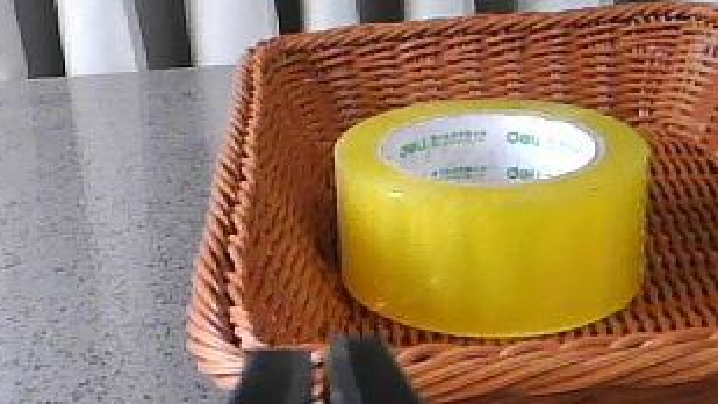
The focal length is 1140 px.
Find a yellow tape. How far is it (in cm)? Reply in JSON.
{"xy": [489, 212], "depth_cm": 35.3}
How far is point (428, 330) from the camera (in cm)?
37.8
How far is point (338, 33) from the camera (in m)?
0.56
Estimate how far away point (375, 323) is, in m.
0.41
